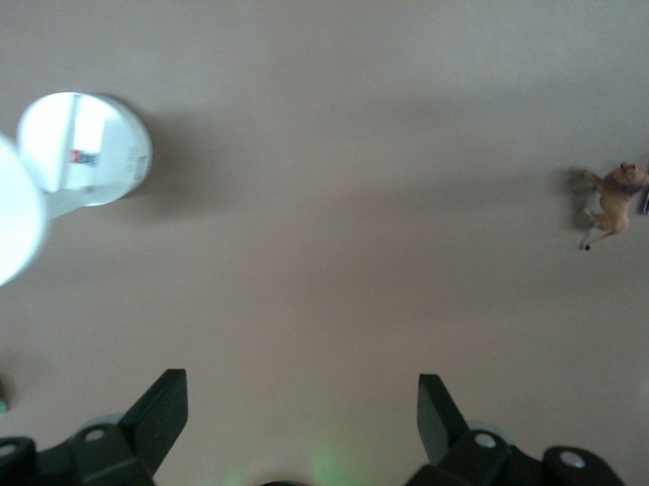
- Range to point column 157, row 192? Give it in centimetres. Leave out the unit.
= 46.5
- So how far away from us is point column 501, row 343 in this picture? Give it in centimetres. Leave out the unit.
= 58.7
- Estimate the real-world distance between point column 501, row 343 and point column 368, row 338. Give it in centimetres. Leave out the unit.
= 20.4
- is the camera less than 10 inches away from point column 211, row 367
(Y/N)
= N
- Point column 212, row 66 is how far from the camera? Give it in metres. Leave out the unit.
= 0.423
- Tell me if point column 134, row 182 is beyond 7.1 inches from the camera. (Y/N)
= Y
